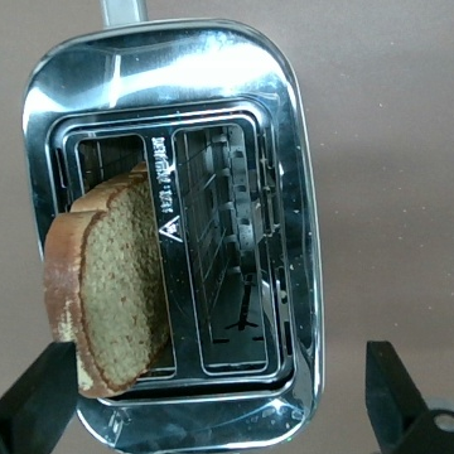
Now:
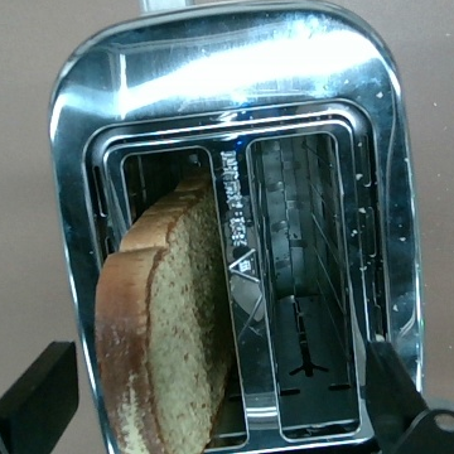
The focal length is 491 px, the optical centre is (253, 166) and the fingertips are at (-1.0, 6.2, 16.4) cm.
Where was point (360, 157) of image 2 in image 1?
[264, 144]
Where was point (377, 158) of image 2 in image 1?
[274, 145]
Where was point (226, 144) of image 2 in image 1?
[156, 132]
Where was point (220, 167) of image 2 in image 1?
[151, 150]
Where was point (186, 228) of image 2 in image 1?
[129, 199]
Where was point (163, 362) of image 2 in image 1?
[97, 296]
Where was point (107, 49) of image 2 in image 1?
[65, 57]
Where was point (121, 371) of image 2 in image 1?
[60, 298]
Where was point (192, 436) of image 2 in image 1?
[125, 361]
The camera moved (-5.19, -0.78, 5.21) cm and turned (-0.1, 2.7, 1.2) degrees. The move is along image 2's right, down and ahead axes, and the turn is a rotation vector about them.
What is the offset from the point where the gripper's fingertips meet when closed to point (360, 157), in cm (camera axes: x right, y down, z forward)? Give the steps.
Match in image 1: (264, 144)
Lens distortion: small
With the camera's turn undone = (264, 144) rotated by (0.1, -2.7, -1.2) degrees = (240, 143)
Disparity in x = 240 - 360 = -120 px
Pixels from centre = 240 - 253 = -13 px
Depth = (focal length * move right - pixels from centre * move ahead) / disparity = (491 * (-5.19) - (-13) * 5.21) / (-120) = (-2548.29 - (-67.73)) / (-120) = -2480.56 / (-120) = 20.7 cm
Right of the camera = (x - centre x) * depth / focal length = (360 - 253) * 20.7 / 491 = 4.5 cm
Down from the camera = (y - centre y) * depth / focal length = (157 - 166) * 20.7 / 491 = -0.4 cm
From the fingertips = (right, down, depth) - fingertips = (4.5, -0.4, 20.7) - (-1.0, 6.2, 16.4) = (5.5, -6.6, 4.3) cm
Between the fingers? no
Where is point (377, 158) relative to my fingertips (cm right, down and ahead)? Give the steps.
Match in image 1: (274, 145)
Lens distortion: small
With the camera's turn undone = (274, 145) rotated by (0.1, -2.7, -1.2) degrees = (250, 144)
Disparity in x = 250 - 377 = -127 px
Pixels from centre = 250 - 253 = -3 px
Depth = (focal length * move right - pixels from centre * move ahead) / disparity = (491 * (-5.19) - (-3) * 5.21) / (-127) = (-2548.29 - (-15.63)) / (-127) = -2532.66 / (-127) = 19.9 cm
Right of the camera = (x - centre x) * depth / focal length = (377 - 253) * 19.9 / 491 = 5.0 cm
Down from the camera = (y - centre y) * depth / focal length = (158 - 166) * 19.9 / 491 = -0.3 cm
From the fingertips = (right, down, depth) - fingertips = (5.0, -0.3, 19.9) - (-1.0, 6.2, 16.4) = (6.0, -6.5, 3.5) cm
Between the fingers? no
